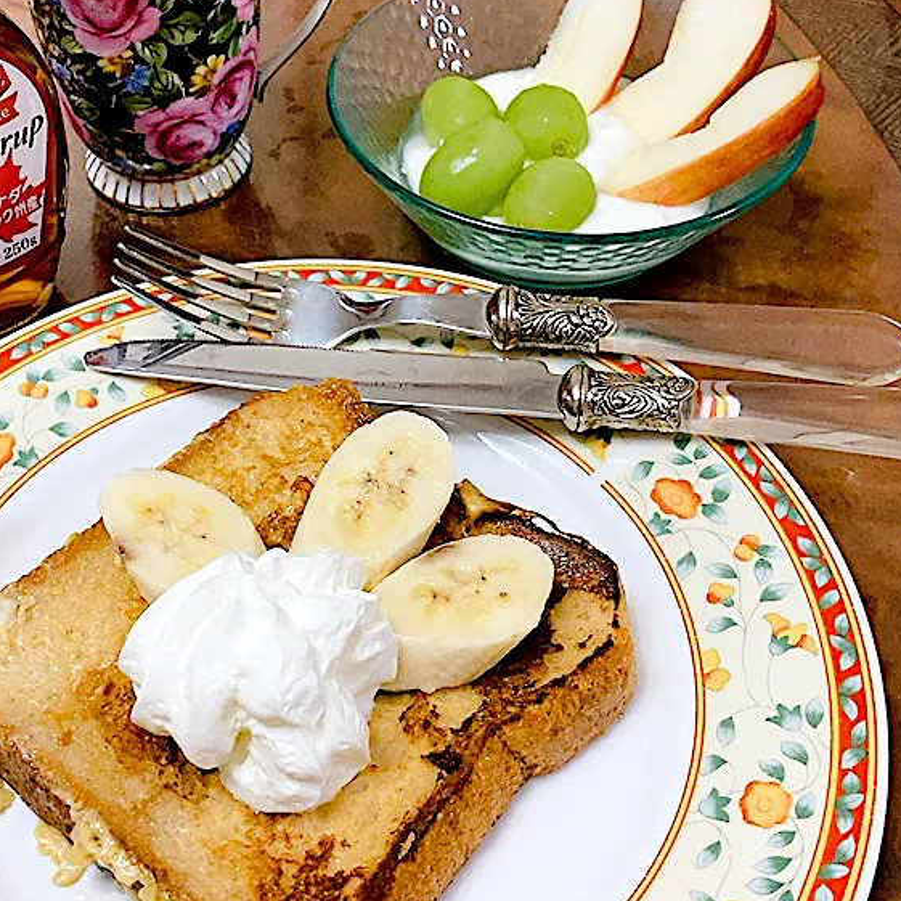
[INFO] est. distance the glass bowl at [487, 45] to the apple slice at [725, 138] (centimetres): 9.3
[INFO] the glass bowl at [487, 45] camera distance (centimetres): 61.8
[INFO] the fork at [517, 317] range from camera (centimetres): 53.6
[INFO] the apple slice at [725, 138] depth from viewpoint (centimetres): 55.5
